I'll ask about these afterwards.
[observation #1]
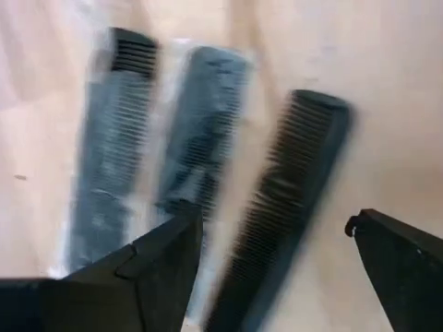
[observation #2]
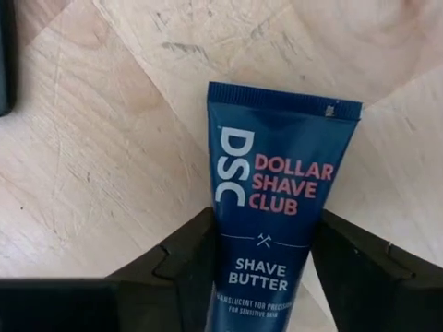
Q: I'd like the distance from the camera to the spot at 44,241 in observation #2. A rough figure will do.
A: Around 15 centimetres
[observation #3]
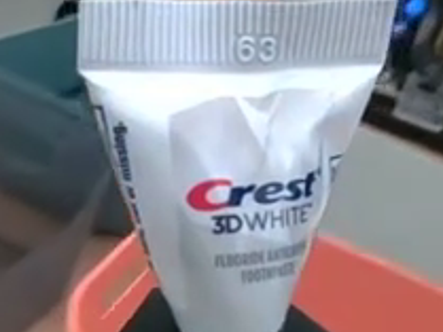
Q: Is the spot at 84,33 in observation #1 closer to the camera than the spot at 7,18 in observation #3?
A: Yes
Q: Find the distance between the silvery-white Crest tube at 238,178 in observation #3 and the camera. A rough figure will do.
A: Around 7 centimetres
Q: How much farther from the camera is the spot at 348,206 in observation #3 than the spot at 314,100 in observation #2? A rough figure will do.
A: 41 centimetres
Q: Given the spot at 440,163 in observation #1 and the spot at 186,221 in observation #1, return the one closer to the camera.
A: The spot at 186,221 in observation #1
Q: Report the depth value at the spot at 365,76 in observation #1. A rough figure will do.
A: Around 13 centimetres
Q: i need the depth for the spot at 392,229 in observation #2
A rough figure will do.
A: Around 11 centimetres
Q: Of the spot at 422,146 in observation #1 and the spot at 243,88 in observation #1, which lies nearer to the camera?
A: The spot at 422,146 in observation #1
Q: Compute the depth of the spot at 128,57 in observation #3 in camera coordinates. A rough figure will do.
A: Around 8 centimetres
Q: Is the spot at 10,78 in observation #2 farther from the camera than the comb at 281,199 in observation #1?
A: No
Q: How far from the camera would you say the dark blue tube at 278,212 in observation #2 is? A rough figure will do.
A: Around 9 centimetres
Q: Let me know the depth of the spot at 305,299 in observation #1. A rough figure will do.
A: Around 15 centimetres
